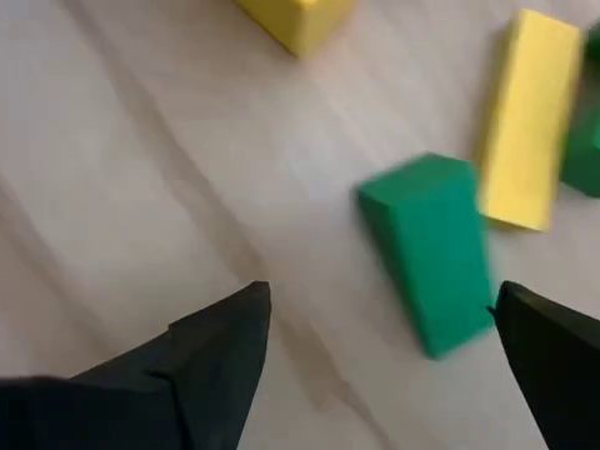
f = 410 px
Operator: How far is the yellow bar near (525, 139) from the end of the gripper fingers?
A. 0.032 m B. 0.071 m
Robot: B
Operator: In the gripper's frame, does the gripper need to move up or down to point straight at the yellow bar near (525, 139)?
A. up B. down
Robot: A
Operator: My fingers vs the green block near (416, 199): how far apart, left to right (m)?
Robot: Right 0.007 m.
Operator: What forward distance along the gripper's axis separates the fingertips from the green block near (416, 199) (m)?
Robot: 0.013 m.
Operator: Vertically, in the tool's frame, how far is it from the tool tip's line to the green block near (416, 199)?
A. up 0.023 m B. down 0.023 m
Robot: A
